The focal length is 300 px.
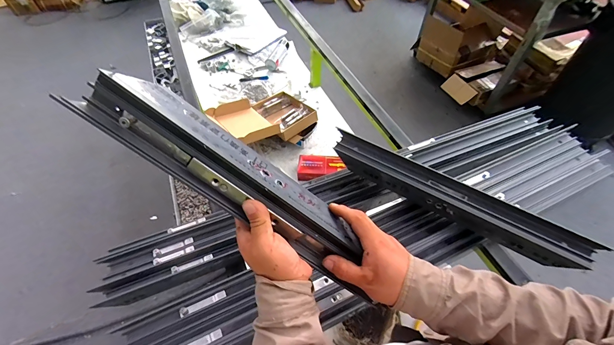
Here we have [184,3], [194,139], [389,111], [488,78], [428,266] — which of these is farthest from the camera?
[389,111]

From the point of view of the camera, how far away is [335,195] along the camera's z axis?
756mm

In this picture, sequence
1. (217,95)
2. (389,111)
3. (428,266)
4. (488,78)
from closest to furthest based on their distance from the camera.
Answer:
(428,266)
(217,95)
(488,78)
(389,111)

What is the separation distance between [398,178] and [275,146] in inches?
25.35

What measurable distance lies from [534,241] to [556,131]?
0.45m

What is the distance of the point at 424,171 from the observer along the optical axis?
657mm

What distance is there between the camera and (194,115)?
1.166ft

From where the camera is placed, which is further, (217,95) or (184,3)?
(184,3)

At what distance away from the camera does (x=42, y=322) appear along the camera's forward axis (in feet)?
4.46

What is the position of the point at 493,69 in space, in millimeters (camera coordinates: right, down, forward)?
(1359, -748, 2169)

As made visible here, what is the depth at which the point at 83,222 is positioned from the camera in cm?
167.5

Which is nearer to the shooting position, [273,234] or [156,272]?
[273,234]

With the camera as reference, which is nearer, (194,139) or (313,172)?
(194,139)

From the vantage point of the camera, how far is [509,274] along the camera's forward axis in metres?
0.65

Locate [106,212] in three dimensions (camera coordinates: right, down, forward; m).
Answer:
(-1.138, 0.224, 1.684)

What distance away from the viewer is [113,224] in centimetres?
163.6

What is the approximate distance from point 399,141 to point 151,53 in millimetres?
1133

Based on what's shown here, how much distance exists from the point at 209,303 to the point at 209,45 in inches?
57.60

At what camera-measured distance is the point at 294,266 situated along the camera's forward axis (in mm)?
353

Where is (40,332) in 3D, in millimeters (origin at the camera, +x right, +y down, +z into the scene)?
(-1201, 719, 1340)

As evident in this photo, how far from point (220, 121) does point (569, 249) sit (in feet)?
3.47

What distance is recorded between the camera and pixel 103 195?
1.74 m

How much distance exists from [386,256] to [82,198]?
2.00 metres
